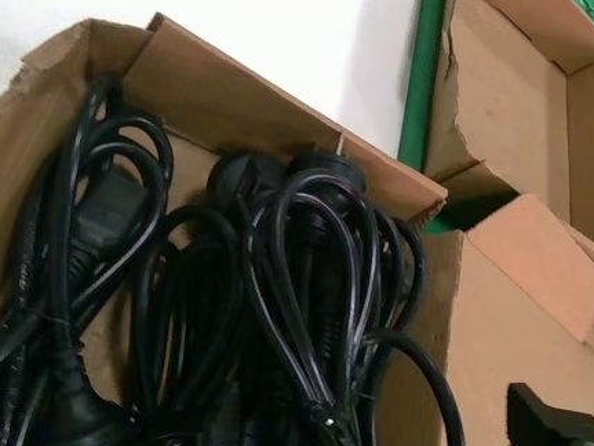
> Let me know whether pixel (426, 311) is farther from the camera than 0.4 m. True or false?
false
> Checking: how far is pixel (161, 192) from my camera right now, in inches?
9.3 in
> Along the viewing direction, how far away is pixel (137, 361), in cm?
22.6 cm
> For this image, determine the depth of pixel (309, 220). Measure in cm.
22.9 cm
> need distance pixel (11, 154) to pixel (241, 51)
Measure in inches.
6.0 in
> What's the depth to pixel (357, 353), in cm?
21.5 cm
